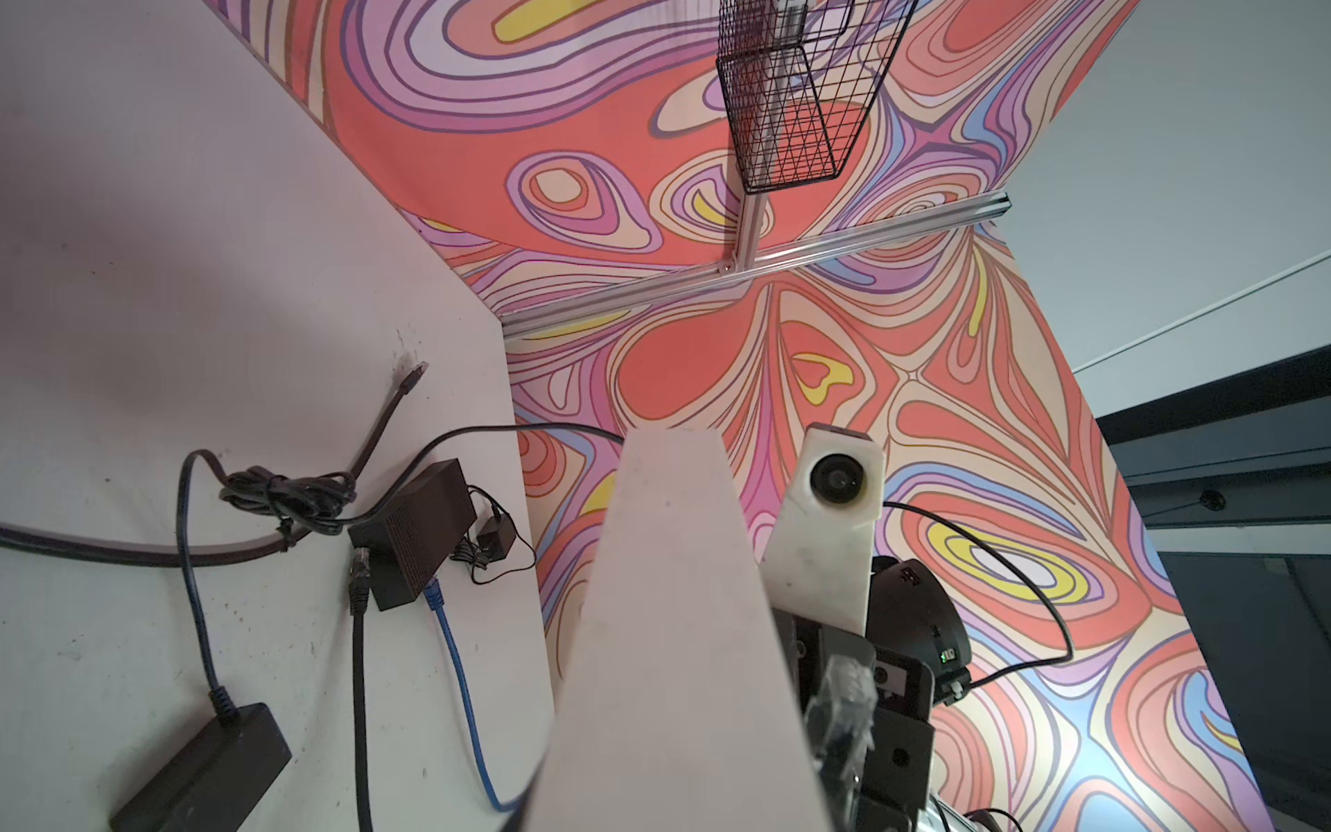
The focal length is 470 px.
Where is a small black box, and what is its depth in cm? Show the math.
Position in the image: (413, 535)
Edge pixels: (391, 500), (441, 564)
Size in the image = sqrt((441 - 391)^2 + (564 - 500)^2) = 81 px
True size ≈ 7.0 cm
Distance from the camera = focal length * true size / size in the image = 470 * 7.0 / 81 = 40.6 cm
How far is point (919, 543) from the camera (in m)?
0.734
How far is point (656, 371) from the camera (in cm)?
83.9
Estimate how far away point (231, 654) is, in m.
0.244
